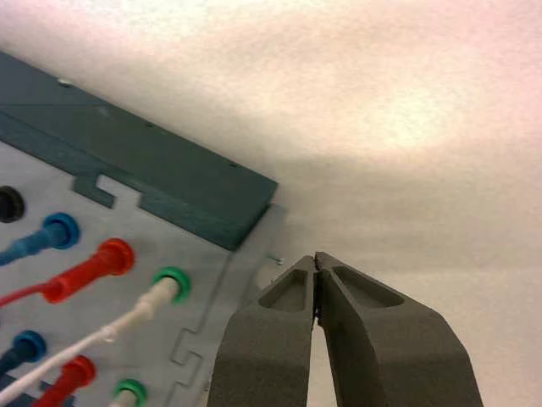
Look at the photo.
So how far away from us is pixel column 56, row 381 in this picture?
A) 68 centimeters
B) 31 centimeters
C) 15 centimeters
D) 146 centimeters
C
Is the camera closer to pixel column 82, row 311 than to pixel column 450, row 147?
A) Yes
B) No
A
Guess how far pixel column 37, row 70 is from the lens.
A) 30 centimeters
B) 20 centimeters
B
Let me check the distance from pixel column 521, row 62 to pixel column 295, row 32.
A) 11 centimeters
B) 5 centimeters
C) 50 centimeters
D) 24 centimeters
A
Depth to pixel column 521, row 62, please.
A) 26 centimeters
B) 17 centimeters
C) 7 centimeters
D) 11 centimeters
B
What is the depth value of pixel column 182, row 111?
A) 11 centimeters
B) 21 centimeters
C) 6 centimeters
B
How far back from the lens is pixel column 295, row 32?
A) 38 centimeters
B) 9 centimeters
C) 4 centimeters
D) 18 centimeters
D
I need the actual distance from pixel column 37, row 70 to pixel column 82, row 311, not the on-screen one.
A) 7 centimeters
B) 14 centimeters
B
